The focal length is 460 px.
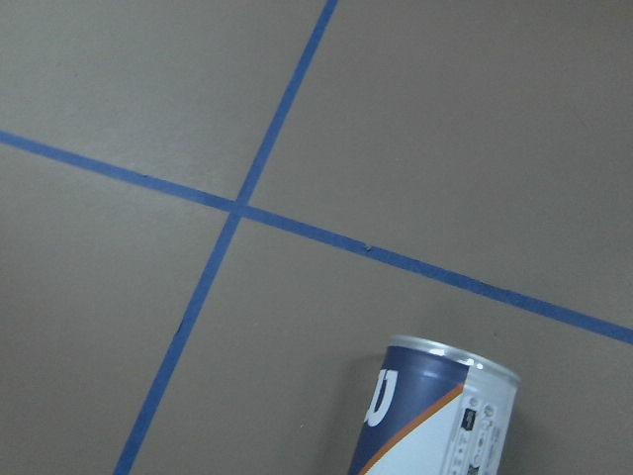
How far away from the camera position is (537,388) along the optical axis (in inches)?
11.77

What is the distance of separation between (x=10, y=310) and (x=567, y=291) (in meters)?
0.39

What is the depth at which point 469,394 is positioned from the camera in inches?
9.25

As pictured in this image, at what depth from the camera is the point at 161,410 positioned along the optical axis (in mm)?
303

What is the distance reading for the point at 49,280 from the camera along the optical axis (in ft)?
1.10

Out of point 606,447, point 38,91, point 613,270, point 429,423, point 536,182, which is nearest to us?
point 429,423

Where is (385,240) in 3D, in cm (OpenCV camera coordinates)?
(5.0, 0.1, 33.5)

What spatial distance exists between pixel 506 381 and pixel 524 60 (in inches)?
10.75

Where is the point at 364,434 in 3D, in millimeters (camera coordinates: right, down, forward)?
(26, 107, 251)

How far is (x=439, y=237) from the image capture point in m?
0.34

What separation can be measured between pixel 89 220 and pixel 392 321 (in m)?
0.24

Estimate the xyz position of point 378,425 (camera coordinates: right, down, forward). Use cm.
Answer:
(3.3, 9.9, 24.5)

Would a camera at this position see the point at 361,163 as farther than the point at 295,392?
Yes

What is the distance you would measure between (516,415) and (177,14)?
0.42 meters

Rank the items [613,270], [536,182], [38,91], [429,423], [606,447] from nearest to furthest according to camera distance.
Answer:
1. [429,423]
2. [606,447]
3. [613,270]
4. [536,182]
5. [38,91]

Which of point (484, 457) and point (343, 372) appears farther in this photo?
point (343, 372)

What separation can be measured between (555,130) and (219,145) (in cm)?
26.6

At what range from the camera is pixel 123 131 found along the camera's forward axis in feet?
1.23

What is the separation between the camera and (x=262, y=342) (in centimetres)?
31.5

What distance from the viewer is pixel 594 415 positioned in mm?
292

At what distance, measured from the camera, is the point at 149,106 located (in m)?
0.38

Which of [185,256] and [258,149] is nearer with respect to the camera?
[185,256]
